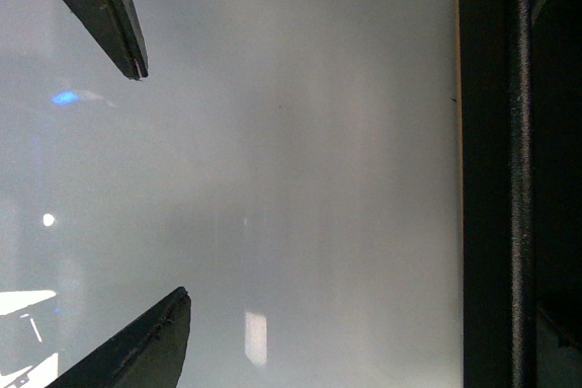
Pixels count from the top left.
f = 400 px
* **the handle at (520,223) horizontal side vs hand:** right
